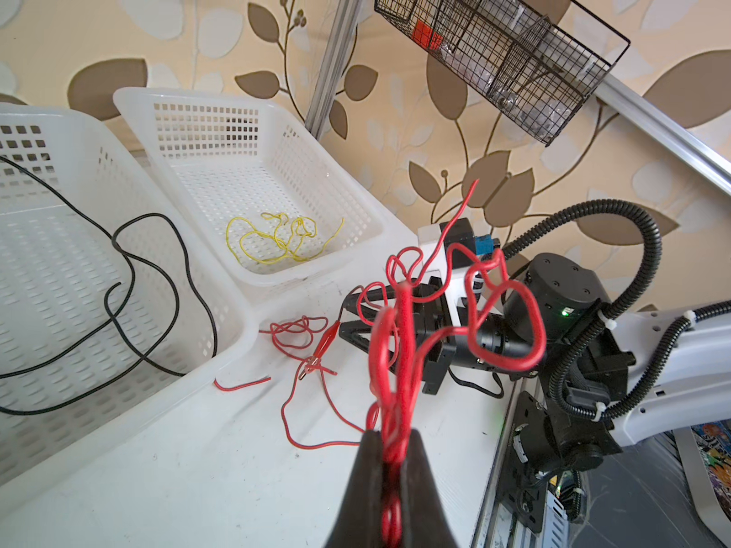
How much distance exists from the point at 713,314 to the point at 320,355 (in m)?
0.42

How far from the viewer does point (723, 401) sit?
286mm

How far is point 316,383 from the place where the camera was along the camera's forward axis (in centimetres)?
40.5

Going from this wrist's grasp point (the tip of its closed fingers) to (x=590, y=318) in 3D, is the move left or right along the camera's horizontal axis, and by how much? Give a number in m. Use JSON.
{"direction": "right", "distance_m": 0.187}

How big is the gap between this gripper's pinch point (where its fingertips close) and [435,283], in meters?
0.23

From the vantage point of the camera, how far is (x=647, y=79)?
43.9 cm

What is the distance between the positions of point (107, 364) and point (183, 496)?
0.472ft

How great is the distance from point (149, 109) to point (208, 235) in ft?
0.83

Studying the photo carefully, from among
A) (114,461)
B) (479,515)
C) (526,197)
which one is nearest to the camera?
(114,461)

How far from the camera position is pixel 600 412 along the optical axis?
0.28 m

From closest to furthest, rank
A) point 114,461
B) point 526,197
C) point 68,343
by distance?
point 114,461, point 68,343, point 526,197

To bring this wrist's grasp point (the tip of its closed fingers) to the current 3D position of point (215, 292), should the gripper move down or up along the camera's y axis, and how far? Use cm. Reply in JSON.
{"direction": "up", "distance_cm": 3.3}

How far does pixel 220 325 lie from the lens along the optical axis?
327 mm

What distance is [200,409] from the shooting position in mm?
339

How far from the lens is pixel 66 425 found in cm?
29.0

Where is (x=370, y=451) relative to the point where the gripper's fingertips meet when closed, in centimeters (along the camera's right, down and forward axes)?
(-0.6, -0.6, -1.1)

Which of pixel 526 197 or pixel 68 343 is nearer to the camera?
pixel 68 343

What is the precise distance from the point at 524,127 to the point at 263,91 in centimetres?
52.1

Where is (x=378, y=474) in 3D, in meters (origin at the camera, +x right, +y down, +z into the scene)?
(0.004, 0.045, 0.074)

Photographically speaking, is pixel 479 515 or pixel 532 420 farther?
pixel 532 420

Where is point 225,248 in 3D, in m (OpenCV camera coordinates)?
(-0.149, -0.026, 0.344)

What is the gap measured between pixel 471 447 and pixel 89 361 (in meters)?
0.47

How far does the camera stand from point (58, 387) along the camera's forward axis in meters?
0.30

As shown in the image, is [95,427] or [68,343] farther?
[68,343]

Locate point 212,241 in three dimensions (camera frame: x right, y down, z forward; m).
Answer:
(-0.161, -0.032, 0.343)

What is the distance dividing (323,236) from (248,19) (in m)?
0.36

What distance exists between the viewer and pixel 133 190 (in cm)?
36.0
